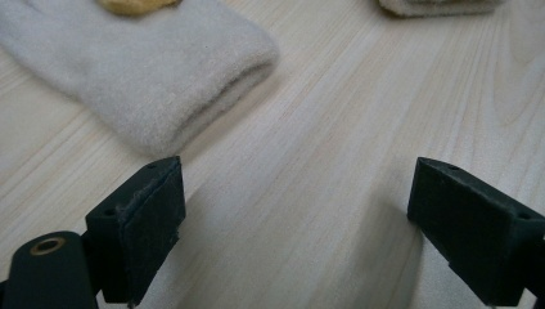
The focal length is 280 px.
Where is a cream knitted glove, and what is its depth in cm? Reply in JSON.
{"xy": [160, 70], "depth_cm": 11.3}
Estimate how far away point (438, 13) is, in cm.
15.4
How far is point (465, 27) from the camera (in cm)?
15.0
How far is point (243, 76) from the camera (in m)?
0.12
